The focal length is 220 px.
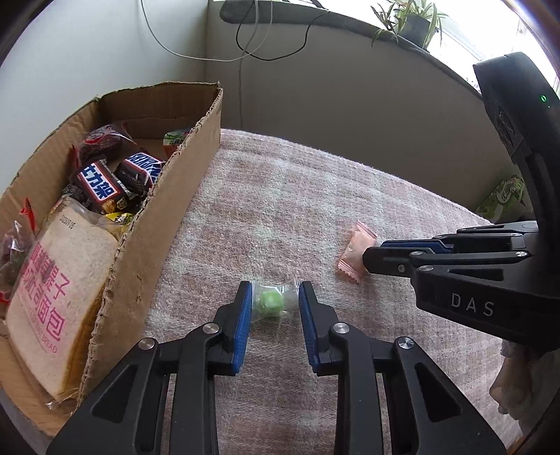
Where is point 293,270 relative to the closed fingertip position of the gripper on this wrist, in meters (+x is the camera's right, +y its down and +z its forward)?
(0.012, -0.010, 0.009)

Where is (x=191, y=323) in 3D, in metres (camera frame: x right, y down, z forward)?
(-0.049, 0.053, 0.110)

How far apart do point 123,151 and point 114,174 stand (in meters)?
0.04

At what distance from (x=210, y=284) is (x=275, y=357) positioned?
0.192 feet

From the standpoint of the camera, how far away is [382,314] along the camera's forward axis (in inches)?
5.10

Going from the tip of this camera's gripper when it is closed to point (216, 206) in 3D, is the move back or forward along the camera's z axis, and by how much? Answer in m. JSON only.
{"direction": "forward", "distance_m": 0.028}

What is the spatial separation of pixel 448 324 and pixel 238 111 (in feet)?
2.12

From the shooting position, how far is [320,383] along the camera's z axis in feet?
0.33

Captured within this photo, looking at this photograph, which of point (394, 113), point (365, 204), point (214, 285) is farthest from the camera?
point (394, 113)

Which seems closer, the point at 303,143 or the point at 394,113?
the point at 394,113

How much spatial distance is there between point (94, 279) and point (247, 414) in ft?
0.34

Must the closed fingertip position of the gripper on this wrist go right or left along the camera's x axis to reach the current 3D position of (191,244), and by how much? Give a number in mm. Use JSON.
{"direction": "left", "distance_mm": 57}

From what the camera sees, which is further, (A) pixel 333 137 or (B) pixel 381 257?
(A) pixel 333 137

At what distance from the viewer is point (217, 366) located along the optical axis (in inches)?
2.57

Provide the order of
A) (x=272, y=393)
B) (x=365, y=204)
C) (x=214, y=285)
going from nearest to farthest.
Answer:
1. (x=272, y=393)
2. (x=214, y=285)
3. (x=365, y=204)

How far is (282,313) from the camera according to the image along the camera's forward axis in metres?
0.12

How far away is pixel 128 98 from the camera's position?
15.5 centimetres

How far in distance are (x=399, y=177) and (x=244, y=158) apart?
63.6cm

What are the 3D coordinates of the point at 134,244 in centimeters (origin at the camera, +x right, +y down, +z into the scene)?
(-5.6, 0.5, 7.2)

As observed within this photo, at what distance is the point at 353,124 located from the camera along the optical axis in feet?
1.71

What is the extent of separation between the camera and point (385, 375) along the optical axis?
62 millimetres

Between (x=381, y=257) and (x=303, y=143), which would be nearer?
(x=381, y=257)

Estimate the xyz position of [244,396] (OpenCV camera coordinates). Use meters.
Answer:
(-0.017, 0.090, 0.092)

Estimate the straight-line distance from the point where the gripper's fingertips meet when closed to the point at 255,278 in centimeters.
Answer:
1.4

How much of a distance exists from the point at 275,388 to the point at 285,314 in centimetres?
4.6

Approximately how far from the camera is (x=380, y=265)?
128mm

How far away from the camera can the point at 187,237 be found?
0.14 meters
